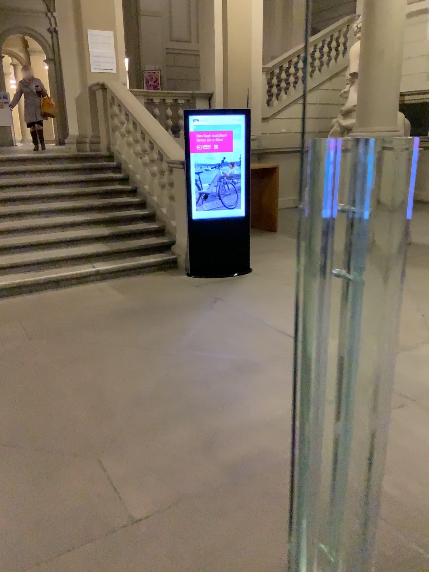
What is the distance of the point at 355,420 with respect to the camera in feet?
2.99

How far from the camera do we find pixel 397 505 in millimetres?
2062

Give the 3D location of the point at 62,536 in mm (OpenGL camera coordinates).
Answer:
(-610, -1036, -1915)

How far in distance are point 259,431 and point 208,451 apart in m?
0.32

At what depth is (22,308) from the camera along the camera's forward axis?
455 centimetres

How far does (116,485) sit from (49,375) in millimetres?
1272

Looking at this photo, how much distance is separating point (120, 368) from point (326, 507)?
68.8 inches

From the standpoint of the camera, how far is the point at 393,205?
766 millimetres

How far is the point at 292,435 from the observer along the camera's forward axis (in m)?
2.48

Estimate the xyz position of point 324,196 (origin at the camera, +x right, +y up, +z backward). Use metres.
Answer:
(0.22, 0.16, -0.93)

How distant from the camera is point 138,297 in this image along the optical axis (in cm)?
476

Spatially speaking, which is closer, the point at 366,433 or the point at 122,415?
the point at 366,433

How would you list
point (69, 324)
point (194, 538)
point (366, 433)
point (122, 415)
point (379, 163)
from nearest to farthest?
1. point (379, 163)
2. point (366, 433)
3. point (194, 538)
4. point (122, 415)
5. point (69, 324)

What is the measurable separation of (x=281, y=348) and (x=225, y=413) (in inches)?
37.9

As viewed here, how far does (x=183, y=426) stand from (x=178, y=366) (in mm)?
729

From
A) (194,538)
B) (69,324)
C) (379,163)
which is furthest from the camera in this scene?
(69,324)

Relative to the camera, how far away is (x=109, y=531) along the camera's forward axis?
76.1 inches

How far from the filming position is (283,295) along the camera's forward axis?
4.66 metres

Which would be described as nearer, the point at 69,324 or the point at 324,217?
the point at 324,217

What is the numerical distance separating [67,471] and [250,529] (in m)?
0.94

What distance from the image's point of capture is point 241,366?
10.9 ft

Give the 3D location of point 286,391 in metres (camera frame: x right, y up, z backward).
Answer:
(0.45, -0.69, -2.95)
